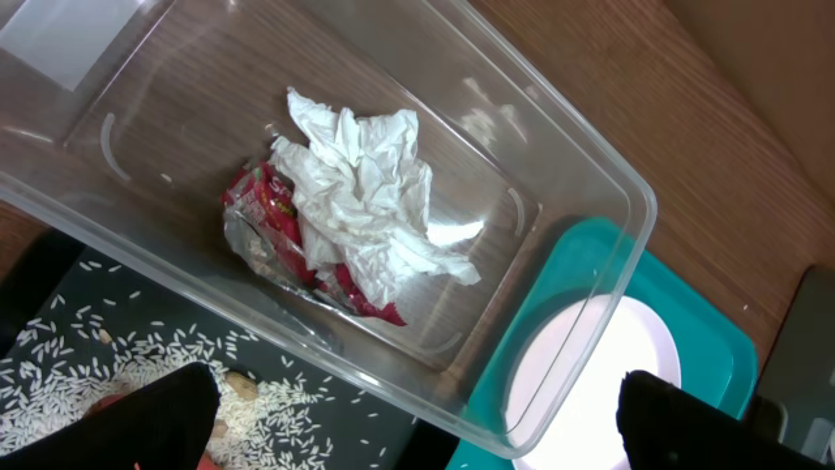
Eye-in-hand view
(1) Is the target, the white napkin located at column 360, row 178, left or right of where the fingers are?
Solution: Left.
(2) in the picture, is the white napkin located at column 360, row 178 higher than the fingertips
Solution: Yes.
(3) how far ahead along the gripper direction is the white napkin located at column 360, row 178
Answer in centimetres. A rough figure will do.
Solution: 18cm.
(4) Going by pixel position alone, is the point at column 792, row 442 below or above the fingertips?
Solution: Below.
